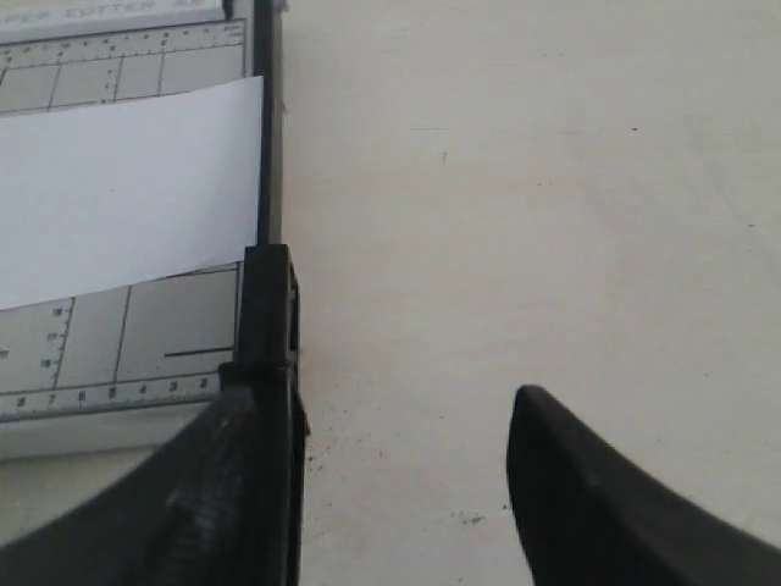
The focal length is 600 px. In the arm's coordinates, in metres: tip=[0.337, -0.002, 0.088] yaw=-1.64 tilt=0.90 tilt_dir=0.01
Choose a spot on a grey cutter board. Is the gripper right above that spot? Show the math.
Grey cutter board: pixel (110, 369)
Going straight down, the gripper lands at: (409, 515)
Gap right in the picture ≈ -0.098 m
Gap up in the picture ≈ 0.040 m
Picture right, in the arm's axes = (cos(yaw), sin(yaw)) = (cos(-1.64), sin(-1.64)) = (-0.069, -0.998)
Picture up, in the arm's axes = (-sin(yaw), cos(yaw)) = (0.998, -0.069)
Move = gap right · picture right + gap up · picture up = -0.098 · (-0.069, -0.998) + 0.040 · (0.998, -0.069) = (0.047, 0.095) m
New position = tip + move = (0.337, -0.002) + (0.047, 0.095) = (0.384, 0.093) m
Length of the move = √(0.047² + 0.095²) = 0.106 m
Lined up (within 0.02 m)? 0.106 ≥ 0.02, so no
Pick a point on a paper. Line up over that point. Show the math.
Paper: pixel (137, 192)
Going straight down, the gripper lands at: (409, 515)
Gap right in the picture ≈ -0.106 m
Gap up in the picture ≈ 0.117 m
Picture right, in the arm's axes = (cos(yaw), sin(yaw)) = (cos(-1.64), sin(-1.64)) = (-0.069, -0.998)
Picture up, in the arm's axes = (-sin(yaw), cos(yaw)) = (0.998, -0.069)
Move = gap right · picture right + gap up · picture up = -0.106 · (-0.069, -0.998) + 0.117 · (0.998, -0.069) = (0.124, 0.098) m
New position = tip + move = (0.337, -0.002) + (0.124, 0.098) = (0.461, 0.096) m
Length of the move = √(0.124² + 0.098²) = 0.158 m
Lined up before moving (within 0.02 m)? 0.158 ≥ 0.02, so no
